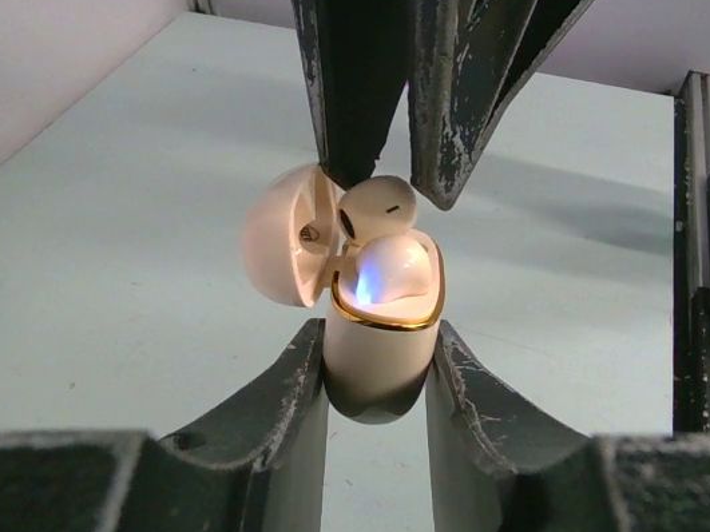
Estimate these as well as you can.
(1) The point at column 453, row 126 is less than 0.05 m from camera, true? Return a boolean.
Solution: False
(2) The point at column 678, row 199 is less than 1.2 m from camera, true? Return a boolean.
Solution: True
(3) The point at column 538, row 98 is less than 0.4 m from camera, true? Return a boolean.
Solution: False
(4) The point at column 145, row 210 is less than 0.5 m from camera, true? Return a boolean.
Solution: False
